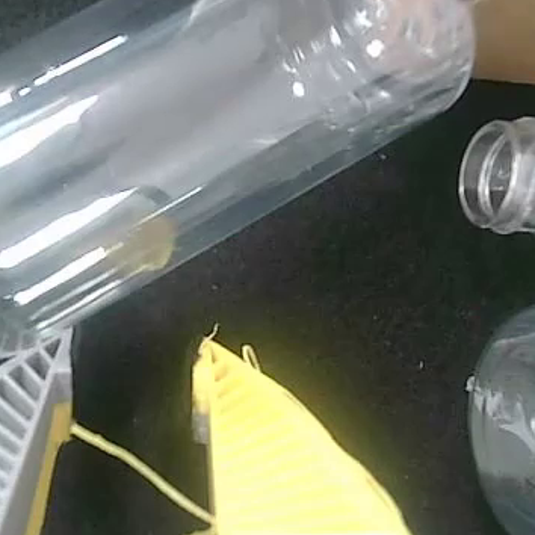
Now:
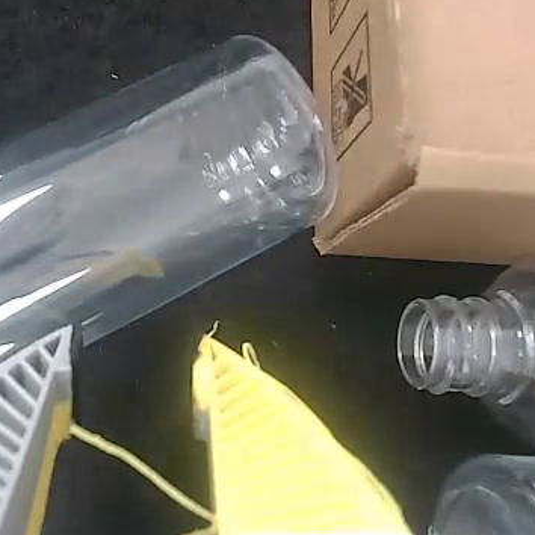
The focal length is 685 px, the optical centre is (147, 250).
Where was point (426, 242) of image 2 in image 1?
[513, 53]
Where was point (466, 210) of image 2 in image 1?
out of view
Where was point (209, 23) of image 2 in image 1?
out of view
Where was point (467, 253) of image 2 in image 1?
out of view
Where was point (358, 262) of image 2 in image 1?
hidden
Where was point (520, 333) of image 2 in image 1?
out of view
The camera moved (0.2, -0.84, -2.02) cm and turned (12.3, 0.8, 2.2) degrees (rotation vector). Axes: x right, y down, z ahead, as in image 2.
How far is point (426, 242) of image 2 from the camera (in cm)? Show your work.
In image 1: (513, 53)
Lens distortion: small
Corrected for the turn = (513, 53) rotated by (-12.3, -0.8, -2.2) degrees = (482, 193)
Shift in x = 482 − 426 = 56 px
Pixels from centre = 482 − 147 = 335 px
Depth = (focal length × move right − pixels from centre × move ahead) ÷ shift = (685 × 0.2 − 335 × (-2.02)) ÷ 56 = (137 − (-676.7)) ÷ 56 = 813.7 ÷ 56 = 14.5 cm
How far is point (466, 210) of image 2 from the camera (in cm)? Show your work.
In image 1: out of view, so can't triangulate
Depth ≈ 12.2 cm
